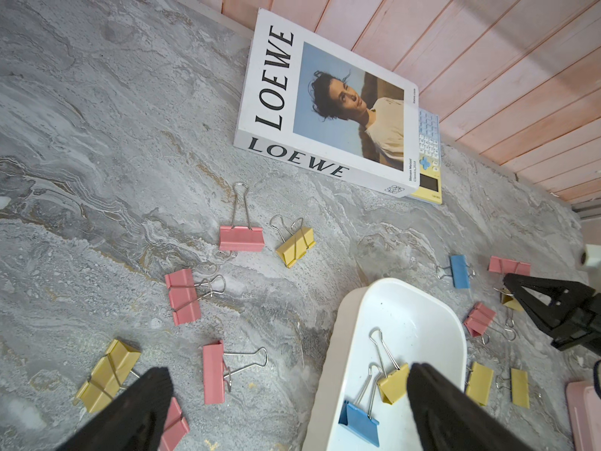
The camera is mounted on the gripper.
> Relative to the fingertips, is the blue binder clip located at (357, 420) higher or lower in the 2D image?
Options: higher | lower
lower
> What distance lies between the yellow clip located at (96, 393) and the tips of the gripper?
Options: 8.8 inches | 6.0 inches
8.8 inches
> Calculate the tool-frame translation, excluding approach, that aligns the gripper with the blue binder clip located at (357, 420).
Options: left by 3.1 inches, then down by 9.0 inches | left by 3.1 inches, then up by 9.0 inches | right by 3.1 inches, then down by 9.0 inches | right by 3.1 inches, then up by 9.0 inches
right by 3.1 inches, then down by 9.0 inches
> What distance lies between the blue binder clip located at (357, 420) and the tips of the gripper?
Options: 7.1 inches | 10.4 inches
10.4 inches
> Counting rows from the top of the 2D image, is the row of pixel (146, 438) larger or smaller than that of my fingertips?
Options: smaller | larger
larger
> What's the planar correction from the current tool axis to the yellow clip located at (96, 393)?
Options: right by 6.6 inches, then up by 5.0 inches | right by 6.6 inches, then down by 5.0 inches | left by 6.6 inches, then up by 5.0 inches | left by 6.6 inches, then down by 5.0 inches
left by 6.6 inches, then down by 5.0 inches
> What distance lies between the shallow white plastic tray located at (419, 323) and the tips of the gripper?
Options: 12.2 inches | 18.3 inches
12.2 inches
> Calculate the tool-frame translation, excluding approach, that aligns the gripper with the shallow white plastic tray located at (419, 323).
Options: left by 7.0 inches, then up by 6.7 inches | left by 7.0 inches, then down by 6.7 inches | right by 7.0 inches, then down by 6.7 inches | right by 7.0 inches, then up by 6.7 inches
right by 7.0 inches, then down by 6.7 inches
